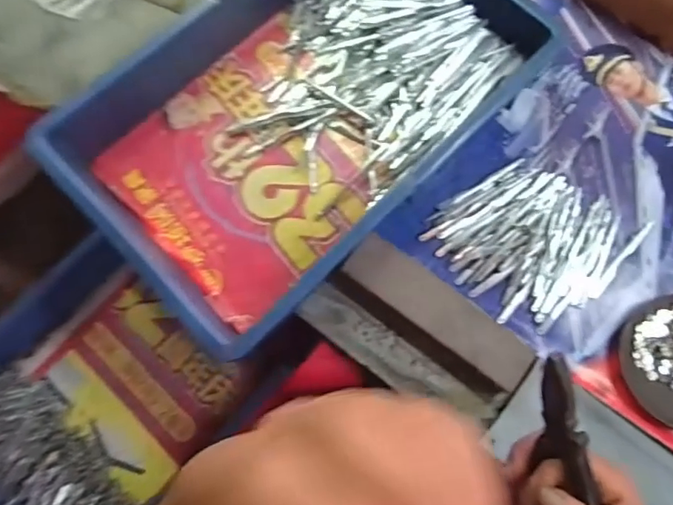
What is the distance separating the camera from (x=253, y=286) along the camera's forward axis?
1.715 ft

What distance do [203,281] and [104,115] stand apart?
18.1cm

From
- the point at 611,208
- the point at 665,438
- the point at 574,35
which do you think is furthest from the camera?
the point at 574,35

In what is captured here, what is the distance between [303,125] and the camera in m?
0.552

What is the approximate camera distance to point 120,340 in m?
0.716

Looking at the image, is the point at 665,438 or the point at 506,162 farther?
the point at 506,162

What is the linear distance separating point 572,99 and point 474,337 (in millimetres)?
281

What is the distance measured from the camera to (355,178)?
0.534m

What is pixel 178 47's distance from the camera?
53.9 cm

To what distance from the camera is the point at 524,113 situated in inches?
21.37

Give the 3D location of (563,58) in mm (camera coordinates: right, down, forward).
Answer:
(249, -214, 548)

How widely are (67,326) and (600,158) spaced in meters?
0.670

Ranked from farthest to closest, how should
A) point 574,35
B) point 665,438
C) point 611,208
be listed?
point 574,35 > point 611,208 > point 665,438

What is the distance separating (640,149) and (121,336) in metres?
0.651

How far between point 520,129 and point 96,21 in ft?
1.610

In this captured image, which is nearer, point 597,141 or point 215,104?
point 597,141

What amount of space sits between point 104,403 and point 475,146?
54.1 cm

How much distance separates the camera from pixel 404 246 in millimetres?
517

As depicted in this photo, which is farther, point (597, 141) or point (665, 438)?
point (597, 141)

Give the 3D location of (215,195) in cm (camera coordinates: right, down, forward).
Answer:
(-11.9, -5.9, 55.6)

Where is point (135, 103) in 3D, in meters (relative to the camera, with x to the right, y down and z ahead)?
(-0.194, -0.148, 0.548)

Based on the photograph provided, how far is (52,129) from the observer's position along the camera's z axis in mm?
501

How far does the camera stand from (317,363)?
26.28 inches
